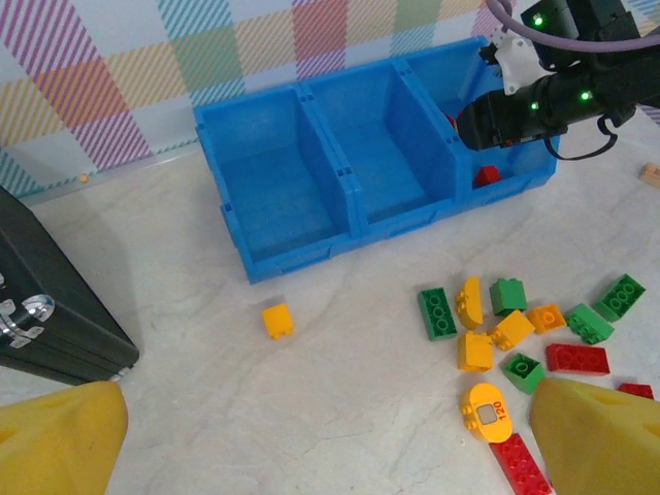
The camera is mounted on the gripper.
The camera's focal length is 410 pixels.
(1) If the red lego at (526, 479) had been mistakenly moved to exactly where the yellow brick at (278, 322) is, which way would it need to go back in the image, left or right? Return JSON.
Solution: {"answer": "right"}
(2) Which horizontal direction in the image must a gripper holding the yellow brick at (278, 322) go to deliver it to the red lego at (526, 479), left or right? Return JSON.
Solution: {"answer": "right"}
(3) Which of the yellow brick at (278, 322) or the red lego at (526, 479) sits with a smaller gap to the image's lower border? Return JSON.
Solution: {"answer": "the red lego"}
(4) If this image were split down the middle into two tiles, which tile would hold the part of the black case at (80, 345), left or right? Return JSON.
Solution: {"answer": "left"}
